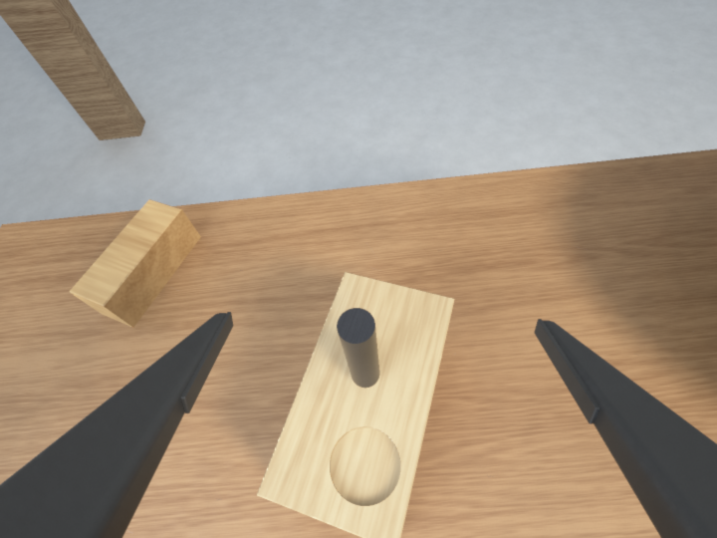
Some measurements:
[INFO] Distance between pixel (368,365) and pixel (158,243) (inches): 8.0
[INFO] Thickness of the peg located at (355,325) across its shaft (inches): 0.5
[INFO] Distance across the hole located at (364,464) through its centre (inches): 1.2
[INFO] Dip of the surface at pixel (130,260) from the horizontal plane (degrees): 1
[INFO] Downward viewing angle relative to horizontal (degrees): 58
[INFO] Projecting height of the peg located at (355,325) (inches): 2.2
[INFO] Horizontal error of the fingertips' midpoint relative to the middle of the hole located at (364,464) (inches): 1.1
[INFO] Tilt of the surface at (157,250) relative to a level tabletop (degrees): 90
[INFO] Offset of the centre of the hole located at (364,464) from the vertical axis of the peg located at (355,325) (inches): 1.5
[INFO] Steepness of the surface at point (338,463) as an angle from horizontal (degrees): 0
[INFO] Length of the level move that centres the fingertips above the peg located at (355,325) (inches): 0.6
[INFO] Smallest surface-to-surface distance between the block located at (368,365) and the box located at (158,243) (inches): 5.9
